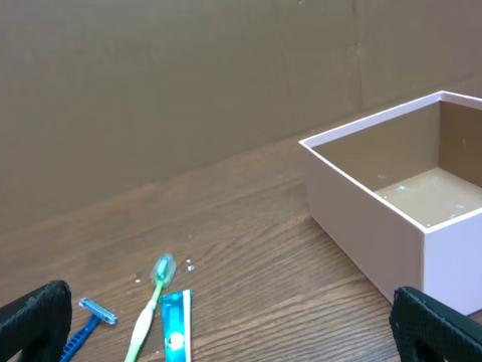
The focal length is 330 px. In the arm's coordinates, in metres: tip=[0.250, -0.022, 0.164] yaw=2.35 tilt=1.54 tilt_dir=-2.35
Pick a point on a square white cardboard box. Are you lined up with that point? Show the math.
Square white cardboard box: pixel (430, 175)
Going straight down, the gripper lands: below the image
Error right in the image ≈ 0.212 m
Error up in the image ≈ 0.297 m
Image right, in the arm's axes = (cos(yaw), sin(yaw)) = (cos(2.35), sin(2.35)) = (-0.703, 0.711)
Image up, in the arm's axes = (-sin(yaw), cos(yaw)) = (-0.711, -0.703)
Move = error right × image right + error up × image up = 0.212 × (-0.703, 0.711) + 0.297 × (-0.711, -0.703) = (-0.360, -0.058) m
Target = tip + move = (0.250, -0.022) + (-0.360, -0.058) = (-0.110, -0.080) m
Distance to move = √((-0.360)² + (-0.058)²) = 0.365 m
Lined up (within 0.02 m)? 0.365 ≥ 0.02, so no
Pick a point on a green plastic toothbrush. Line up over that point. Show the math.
Green plastic toothbrush: pixel (163, 273)
Going straight down, the gripper lands: below the image
Error right in the image ≈ -0.126 m
Error up in the image ≈ 0.210 m
Image right, in the arm's axes = (cos(yaw), sin(yaw)) = (cos(2.35), sin(2.35)) = (-0.703, 0.711)
Image up, in the arm's axes = (-sin(yaw), cos(yaw)) = (-0.711, -0.703)
Move = error right × image right + error up × image up = -0.126 × (-0.703, 0.711) + 0.210 × (-0.711, -0.703) = (-0.061, -0.237) m
Target = tip + move = (0.250, -0.022) + (-0.061, -0.237) = (0.189, -0.259) m
Distance to move = √((-0.061)² + (-0.237)²) = 0.245 m
Lined up already (within 0.02 m)? 0.245 ≥ 0.02, so no
